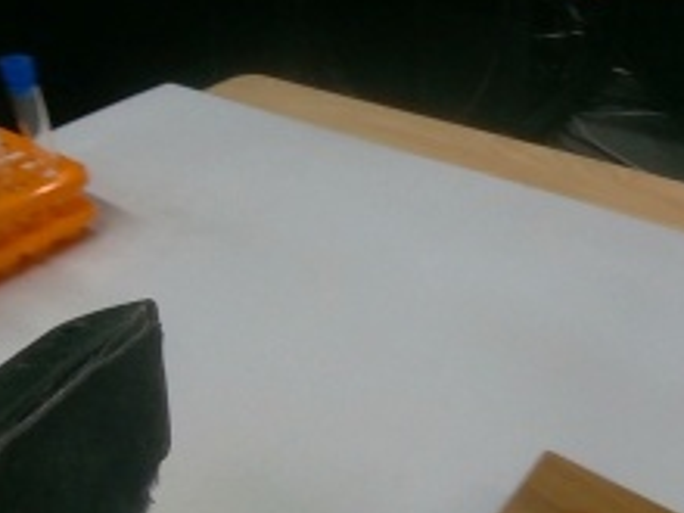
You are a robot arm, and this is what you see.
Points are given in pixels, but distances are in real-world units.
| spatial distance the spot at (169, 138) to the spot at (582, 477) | 0.49 meters |
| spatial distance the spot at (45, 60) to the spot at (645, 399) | 1.25 meters |
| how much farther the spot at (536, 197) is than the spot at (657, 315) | 0.11 meters |
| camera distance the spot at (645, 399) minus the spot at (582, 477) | 0.12 meters |
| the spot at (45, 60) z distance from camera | 1.27 meters |
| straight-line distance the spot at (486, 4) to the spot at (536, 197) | 1.17 meters |
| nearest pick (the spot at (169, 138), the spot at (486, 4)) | the spot at (169, 138) |
